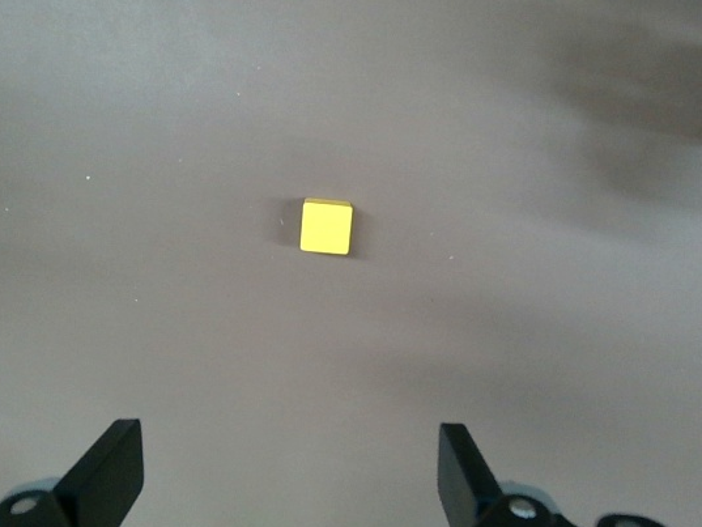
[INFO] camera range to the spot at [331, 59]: 0.52m.
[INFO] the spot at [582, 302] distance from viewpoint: 0.59m.
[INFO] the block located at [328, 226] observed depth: 0.53m.
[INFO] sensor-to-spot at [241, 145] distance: 0.54m.
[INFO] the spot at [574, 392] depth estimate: 0.61m.
